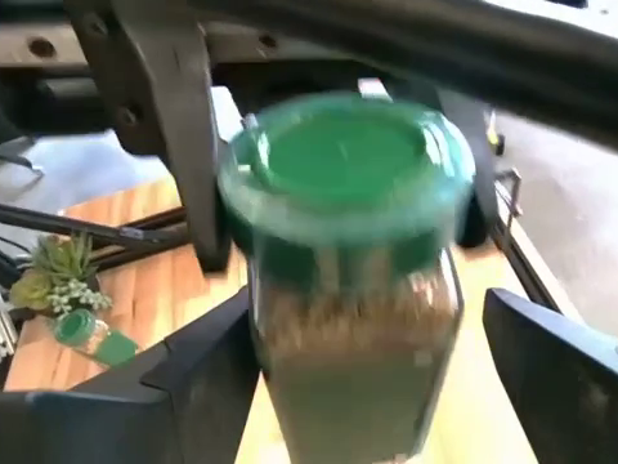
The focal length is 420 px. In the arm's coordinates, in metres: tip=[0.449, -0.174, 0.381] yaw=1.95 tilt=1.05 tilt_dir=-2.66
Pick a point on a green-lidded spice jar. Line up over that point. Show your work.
Green-lidded spice jar: pixel (346, 174)
Where the gripper would land: (379, 304)
Gap right in the picture ~ 0.000 m
Gap up in the picture ~ -0.004 m
Picture right, in the arm's axes = (cos(yaw), sin(yaw)) = (cos(1.95), sin(1.95)) = (-0.370, 0.929)
Picture up, in the arm's axes = (-sin(yaw), cos(yaw)) = (-0.929, -0.370)
Move = gap right * picture right + gap up * picture up = 0.000 * (-0.370, 0.929) + (-0.004) * (-0.929, -0.370) = (0.004, 0.001) m
Target = tip + move = (0.449, -0.174) + (0.004, 0.001) = (0.453, -0.173) m
Length of the move = sqrt(0.004**2 + 0.001**2) = 0.004 m
Lined up before moving (within 0.02 m)? 0.004 < 0.02, so yes
